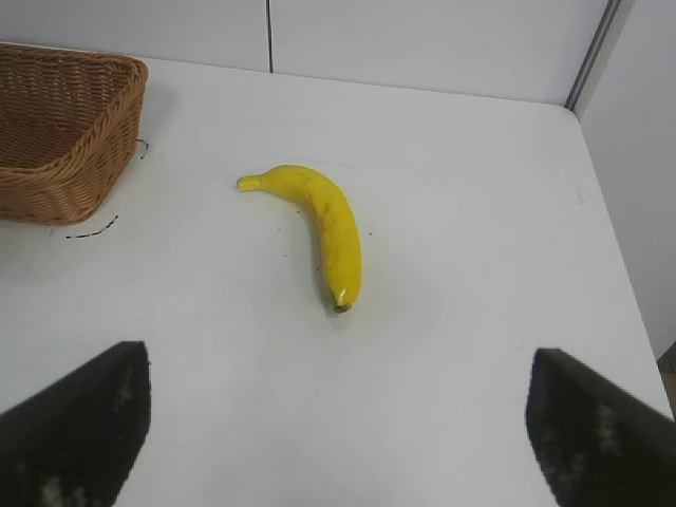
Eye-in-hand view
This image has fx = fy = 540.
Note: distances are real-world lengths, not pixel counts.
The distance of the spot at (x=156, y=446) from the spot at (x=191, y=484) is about 1.5 inches.
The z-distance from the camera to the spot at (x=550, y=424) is 4.4 inches.
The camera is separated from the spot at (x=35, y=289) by 17.7 inches.
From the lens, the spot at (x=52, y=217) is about 19.2 inches away.
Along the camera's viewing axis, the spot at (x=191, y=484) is 13.7 inches out.
